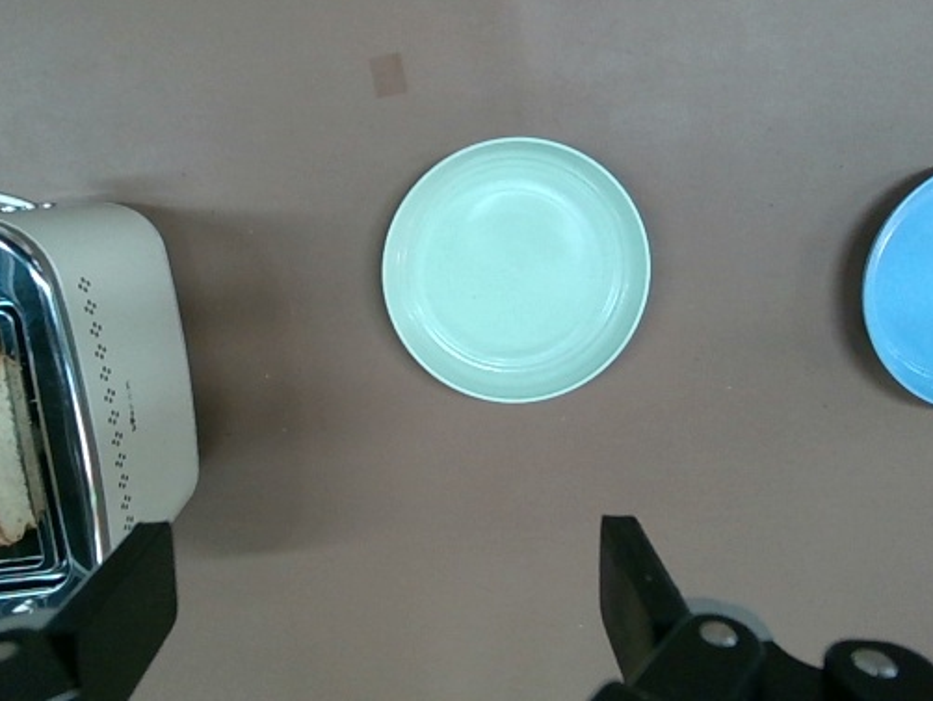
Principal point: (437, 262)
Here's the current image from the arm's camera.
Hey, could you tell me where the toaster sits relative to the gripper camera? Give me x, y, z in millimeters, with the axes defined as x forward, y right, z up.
389, -202, -13
